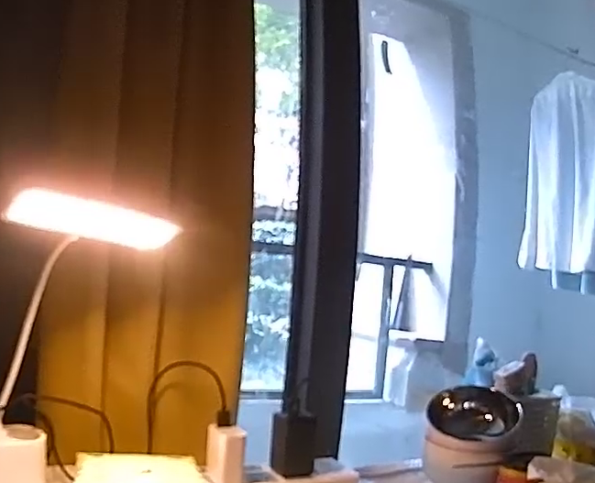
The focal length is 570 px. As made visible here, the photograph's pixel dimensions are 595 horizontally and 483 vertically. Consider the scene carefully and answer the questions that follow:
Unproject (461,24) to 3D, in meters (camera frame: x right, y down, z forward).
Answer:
(0.796, -1.027, 2.419)

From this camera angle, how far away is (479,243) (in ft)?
8.06

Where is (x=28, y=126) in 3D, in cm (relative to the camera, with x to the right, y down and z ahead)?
(-27.6, -13.3, 54.3)

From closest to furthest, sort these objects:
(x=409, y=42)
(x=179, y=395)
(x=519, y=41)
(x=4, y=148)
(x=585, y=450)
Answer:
(x=4, y=148) < (x=179, y=395) < (x=585, y=450) < (x=519, y=41) < (x=409, y=42)

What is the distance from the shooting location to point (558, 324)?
2061 millimetres

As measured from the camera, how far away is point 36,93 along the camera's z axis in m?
0.55

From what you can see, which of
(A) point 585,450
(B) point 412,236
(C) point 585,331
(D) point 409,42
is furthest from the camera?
(B) point 412,236

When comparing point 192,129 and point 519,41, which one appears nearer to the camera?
point 192,129

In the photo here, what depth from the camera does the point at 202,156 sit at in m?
0.58

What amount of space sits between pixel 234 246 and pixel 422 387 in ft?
6.75

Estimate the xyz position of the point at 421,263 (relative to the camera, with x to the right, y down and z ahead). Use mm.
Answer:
(590, 87, 2633)

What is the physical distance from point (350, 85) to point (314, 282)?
298 millimetres

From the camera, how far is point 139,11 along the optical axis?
0.55 metres

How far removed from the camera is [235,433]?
0.53m

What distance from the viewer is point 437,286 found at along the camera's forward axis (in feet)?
8.39

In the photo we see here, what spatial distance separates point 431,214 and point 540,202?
0.64 meters

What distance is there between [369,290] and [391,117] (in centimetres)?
81.1

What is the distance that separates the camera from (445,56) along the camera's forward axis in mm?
2461

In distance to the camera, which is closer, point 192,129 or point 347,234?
point 192,129

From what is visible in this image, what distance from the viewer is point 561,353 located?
6.695ft

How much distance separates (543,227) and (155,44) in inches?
72.36

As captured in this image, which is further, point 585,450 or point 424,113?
point 424,113

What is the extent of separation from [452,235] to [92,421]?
218.6 cm
